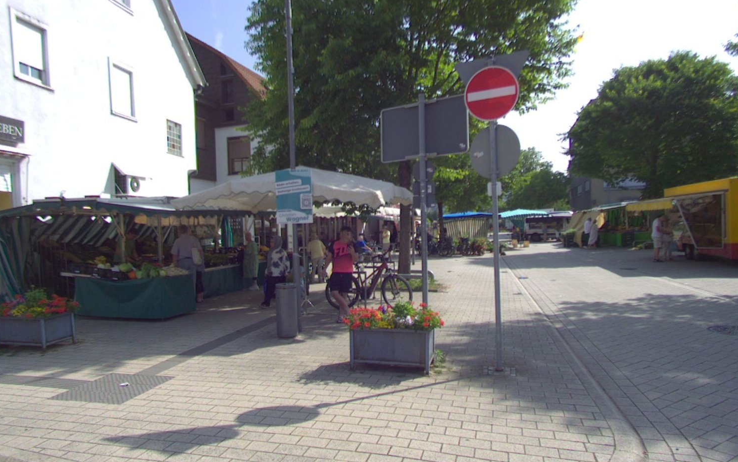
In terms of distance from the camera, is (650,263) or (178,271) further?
(650,263)

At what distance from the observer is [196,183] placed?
21.6 meters

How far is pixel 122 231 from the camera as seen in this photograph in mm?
11087

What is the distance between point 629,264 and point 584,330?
12.6 meters

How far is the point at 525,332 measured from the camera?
7700 mm

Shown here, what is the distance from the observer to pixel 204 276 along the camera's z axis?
11992 millimetres

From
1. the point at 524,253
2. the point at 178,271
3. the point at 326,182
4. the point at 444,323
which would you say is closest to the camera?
the point at 444,323

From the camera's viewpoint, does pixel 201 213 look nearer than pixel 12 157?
Yes

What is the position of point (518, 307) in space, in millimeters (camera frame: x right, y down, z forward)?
(3009, 1503, 10142)

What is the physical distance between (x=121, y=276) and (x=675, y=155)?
985 inches

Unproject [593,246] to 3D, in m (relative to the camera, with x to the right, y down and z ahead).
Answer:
(13.33, 0.94, 30.17)

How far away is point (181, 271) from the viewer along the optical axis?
963 cm

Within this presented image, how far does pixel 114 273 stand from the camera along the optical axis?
9.06m

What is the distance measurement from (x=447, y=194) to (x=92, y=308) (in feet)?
71.2

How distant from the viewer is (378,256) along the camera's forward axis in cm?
1028

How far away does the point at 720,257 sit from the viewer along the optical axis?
16330 mm

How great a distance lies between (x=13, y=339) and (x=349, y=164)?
8.48 m

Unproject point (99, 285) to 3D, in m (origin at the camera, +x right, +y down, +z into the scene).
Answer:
(-5.10, 1.00, 9.16)

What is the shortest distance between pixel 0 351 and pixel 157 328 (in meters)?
2.21

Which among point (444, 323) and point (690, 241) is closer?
point (444, 323)

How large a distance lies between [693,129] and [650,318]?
20.5m

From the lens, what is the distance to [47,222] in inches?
438

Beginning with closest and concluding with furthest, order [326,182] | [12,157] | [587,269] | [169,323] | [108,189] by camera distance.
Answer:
[326,182]
[169,323]
[12,157]
[108,189]
[587,269]
